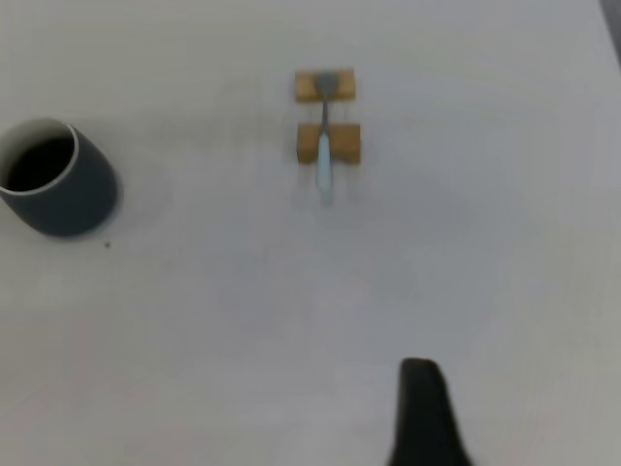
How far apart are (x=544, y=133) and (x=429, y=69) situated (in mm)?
134

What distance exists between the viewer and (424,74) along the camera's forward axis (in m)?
0.62

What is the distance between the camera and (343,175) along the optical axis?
0.57 meters

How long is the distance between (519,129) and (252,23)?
1.014 feet

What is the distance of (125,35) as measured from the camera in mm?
662

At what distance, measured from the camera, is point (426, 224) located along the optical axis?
54.7cm

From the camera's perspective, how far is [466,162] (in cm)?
57.2

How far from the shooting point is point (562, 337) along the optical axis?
1.634 feet

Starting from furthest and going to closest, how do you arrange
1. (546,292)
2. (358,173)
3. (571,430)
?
(358,173) > (546,292) > (571,430)

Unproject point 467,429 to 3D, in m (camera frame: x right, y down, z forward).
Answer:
(0.128, 0.152, 0.474)

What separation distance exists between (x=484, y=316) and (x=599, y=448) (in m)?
0.13

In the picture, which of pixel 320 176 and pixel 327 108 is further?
pixel 327 108

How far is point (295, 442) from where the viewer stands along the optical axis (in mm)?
478

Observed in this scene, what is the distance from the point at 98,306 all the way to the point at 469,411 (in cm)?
33.2

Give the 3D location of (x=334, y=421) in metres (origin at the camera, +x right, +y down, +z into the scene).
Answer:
(0.023, 0.149, 0.482)

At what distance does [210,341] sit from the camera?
0.52 metres

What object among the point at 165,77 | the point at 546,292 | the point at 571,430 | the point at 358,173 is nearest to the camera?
the point at 571,430

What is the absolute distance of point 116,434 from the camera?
0.49 m

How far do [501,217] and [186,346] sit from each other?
1.004 feet

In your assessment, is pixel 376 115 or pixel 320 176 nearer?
pixel 320 176

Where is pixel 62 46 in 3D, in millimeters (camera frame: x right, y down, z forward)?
(-270, -214, 661)

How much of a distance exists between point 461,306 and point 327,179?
16.2cm

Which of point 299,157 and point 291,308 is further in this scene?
point 299,157
